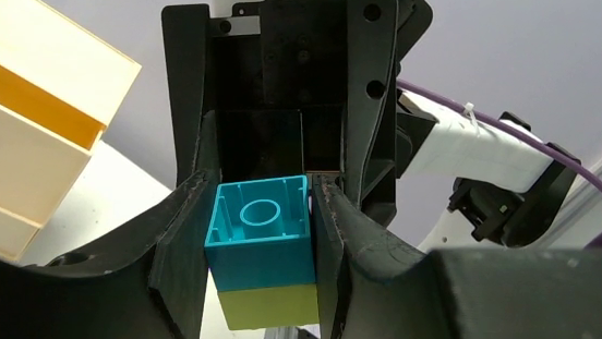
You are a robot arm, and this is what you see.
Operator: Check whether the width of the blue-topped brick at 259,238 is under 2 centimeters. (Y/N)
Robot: N
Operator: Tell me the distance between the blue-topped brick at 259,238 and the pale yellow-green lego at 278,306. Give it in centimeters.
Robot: 2.5 centimeters
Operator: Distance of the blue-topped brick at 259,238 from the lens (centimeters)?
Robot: 12.8 centimeters
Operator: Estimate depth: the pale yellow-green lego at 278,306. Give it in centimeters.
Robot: 13.4 centimeters
